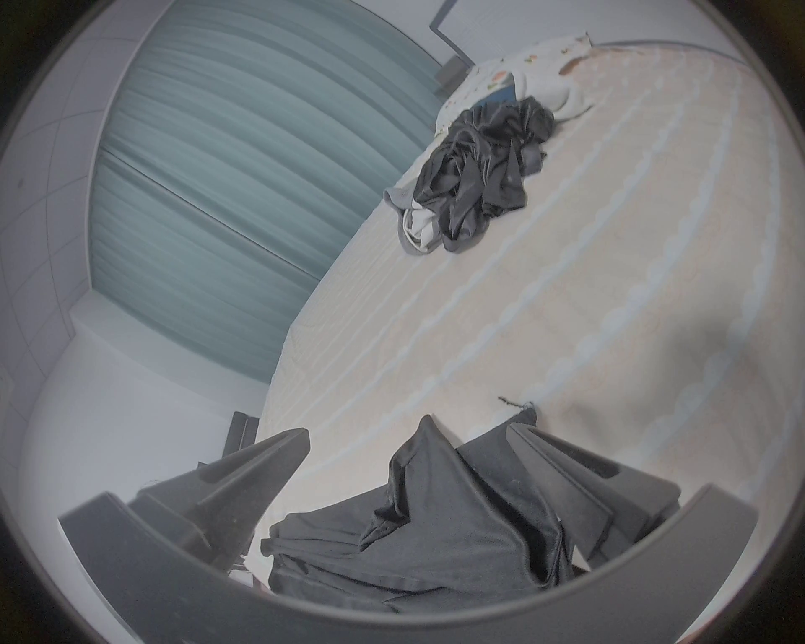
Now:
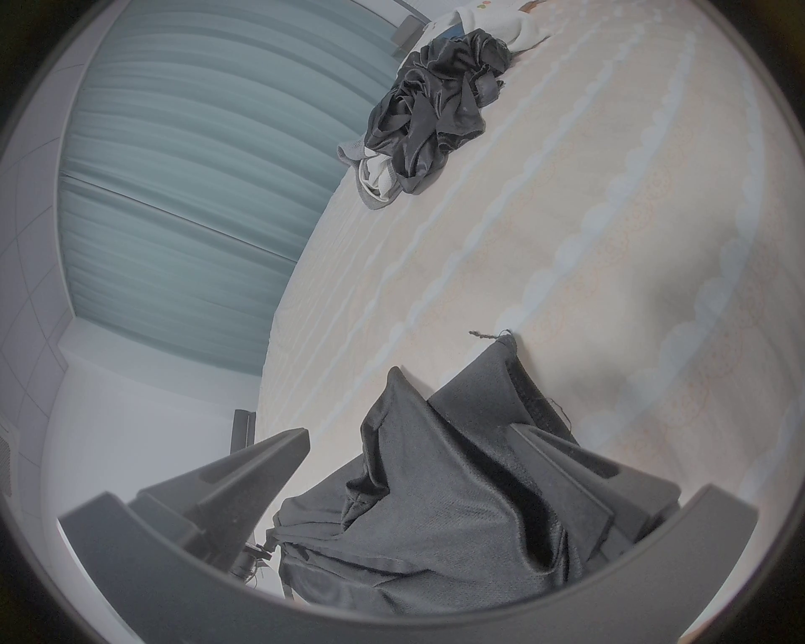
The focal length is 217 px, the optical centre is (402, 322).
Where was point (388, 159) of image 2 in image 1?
[433, 216]
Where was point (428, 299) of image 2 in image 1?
[463, 361]
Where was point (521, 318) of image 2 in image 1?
[542, 394]
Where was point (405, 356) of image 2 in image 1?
[436, 406]
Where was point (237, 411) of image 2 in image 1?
[236, 413]
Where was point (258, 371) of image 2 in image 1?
[265, 378]
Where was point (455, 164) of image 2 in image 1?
[496, 233]
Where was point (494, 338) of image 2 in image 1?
[519, 408]
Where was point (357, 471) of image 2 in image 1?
[380, 500]
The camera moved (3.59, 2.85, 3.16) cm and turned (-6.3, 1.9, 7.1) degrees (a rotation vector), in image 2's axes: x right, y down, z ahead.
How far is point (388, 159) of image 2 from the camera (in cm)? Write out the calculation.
In image 1: (433, 216)
Lens distortion: too large to triangulate
Depth ≈ 26.7 cm
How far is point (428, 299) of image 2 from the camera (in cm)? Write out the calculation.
In image 1: (463, 361)
Lens distortion: small
Corrected for the turn = (463, 361) rotated by (6.3, -1.9, -7.1) degrees = (457, 329)
Disparity in y = 329 - 299 = 30 px
Pixels from centre = 329 - 322 = 7 px
Depth = (focal length * move down - pixels from centre * move ahead) / disparity = (217 * 2.85 - 7 * 3.16) / 30 = (618.45 - 22.12) / 30 = 596.33 / 30 = 19.9 cm
